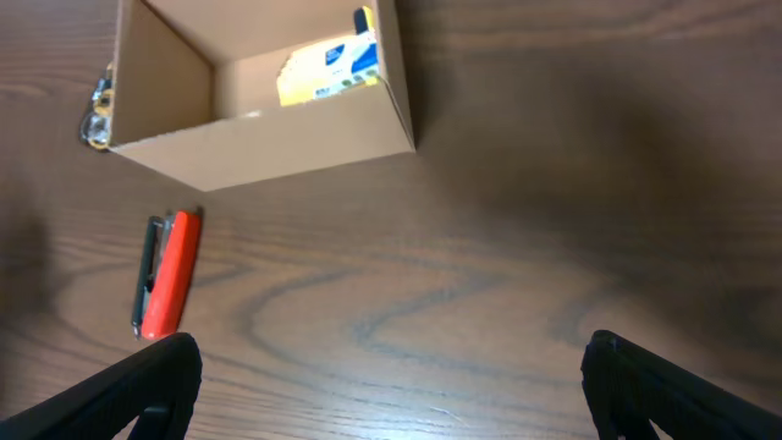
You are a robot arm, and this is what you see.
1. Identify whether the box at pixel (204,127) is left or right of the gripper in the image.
It's left for the box at pixel (204,127).
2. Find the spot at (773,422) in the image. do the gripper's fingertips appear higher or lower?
The gripper's fingertips are higher in the image.
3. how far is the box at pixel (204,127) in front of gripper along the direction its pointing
About 0.169 meters.
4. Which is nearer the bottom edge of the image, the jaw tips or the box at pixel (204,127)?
The jaw tips are nearer the bottom of the image than the box at pixel (204,127).
